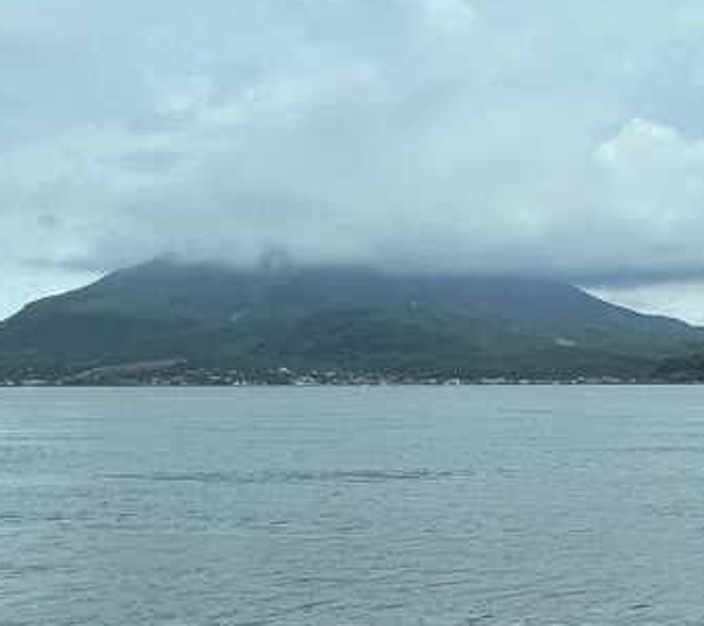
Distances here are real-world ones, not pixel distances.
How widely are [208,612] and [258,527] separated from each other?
22.9 m

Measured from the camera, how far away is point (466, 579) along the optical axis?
4615 cm

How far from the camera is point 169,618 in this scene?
38.3m

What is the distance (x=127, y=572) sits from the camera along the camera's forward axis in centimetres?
4778

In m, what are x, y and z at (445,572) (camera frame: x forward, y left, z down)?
(47.76, -3.90, 10.89)

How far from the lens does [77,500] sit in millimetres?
78248

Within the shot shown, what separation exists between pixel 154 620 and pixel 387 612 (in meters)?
7.98

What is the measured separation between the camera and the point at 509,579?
45932 millimetres

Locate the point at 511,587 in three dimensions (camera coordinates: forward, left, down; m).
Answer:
(44.02, -6.15, 10.59)

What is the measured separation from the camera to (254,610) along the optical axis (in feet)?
130

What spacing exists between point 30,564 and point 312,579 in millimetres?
13105

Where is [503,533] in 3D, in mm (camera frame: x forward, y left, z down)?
(59959, -7940, 11590)

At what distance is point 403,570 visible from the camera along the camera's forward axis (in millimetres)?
48194

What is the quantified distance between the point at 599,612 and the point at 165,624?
14.8m

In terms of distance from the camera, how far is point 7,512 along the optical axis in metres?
70.9

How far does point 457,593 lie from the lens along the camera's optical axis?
43043 millimetres
